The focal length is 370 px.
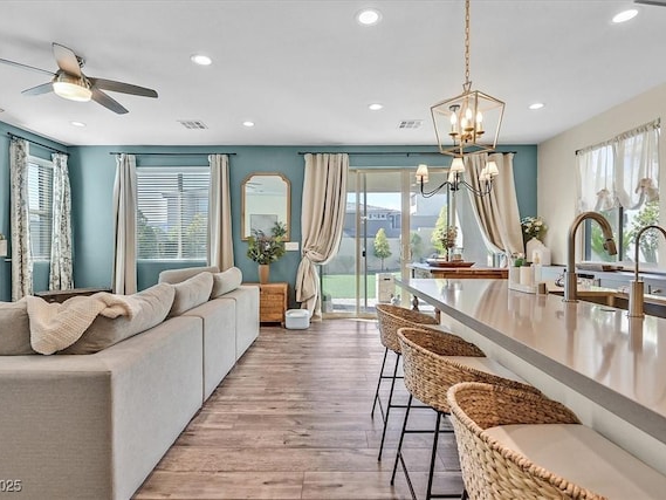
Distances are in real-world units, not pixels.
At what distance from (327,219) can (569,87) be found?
333cm

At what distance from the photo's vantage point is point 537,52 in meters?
2.93

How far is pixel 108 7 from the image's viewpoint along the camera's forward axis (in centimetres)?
237

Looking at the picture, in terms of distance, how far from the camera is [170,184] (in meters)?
5.88

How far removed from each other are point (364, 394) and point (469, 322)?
1803 millimetres

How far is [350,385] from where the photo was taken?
9.87 feet

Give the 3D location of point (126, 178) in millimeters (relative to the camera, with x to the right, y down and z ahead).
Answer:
(-3168, -1096, 5641)

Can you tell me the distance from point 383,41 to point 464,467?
284 cm

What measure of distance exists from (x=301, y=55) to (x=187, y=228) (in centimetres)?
379

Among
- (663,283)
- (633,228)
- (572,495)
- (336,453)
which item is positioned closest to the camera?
(572,495)

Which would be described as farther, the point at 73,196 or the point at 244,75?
the point at 73,196

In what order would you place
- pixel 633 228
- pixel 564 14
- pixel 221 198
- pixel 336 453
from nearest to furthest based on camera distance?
1. pixel 336 453
2. pixel 564 14
3. pixel 633 228
4. pixel 221 198

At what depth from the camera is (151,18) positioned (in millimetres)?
2486

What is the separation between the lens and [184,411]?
223 centimetres

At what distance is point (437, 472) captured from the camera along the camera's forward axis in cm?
187

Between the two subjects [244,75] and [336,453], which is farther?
[244,75]

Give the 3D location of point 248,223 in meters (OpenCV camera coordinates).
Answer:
(-1.34, -0.43, 5.83)

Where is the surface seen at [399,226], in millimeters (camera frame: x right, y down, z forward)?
(1045, -367, 5810)

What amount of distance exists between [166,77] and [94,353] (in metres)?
2.72

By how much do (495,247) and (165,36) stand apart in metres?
4.92

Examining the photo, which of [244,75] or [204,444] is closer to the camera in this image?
[204,444]

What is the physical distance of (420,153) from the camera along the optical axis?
5750 millimetres

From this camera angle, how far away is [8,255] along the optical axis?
184 inches
